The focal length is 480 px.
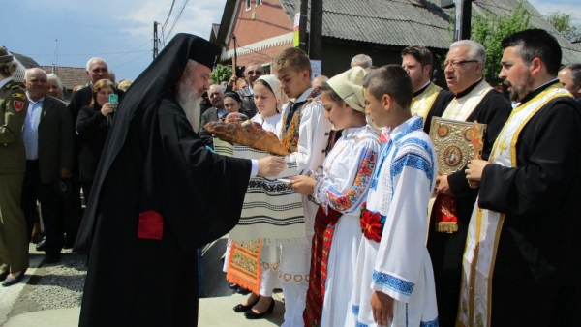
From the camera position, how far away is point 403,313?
226cm

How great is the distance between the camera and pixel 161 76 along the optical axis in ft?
8.67

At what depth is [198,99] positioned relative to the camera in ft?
9.55

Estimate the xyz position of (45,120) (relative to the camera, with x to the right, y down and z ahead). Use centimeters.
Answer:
(-290, -51, 575)

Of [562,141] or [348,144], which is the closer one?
[562,141]

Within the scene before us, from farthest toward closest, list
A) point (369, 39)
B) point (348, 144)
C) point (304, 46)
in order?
point (369, 39), point (304, 46), point (348, 144)

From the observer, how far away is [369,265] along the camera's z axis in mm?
2445

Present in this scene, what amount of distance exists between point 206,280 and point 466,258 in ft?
11.7

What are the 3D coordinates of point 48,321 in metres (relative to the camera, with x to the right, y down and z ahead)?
(-2.02, 1.33, 4.06)

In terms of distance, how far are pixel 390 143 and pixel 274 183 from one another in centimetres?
136

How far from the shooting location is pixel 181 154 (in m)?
2.50

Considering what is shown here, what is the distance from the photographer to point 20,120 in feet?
16.9

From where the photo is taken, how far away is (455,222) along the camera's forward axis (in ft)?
10.2

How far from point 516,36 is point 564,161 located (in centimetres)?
80

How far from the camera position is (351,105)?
9.95 ft

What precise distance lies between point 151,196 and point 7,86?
3.66m

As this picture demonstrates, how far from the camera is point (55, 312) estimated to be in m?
4.27

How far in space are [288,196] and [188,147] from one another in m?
1.28

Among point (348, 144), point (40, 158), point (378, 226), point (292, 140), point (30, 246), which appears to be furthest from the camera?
point (30, 246)

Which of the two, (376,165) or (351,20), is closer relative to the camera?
(376,165)

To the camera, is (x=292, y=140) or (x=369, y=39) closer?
(x=292, y=140)

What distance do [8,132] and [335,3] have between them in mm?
15138

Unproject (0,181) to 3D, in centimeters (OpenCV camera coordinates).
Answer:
(-311, 19, 520)
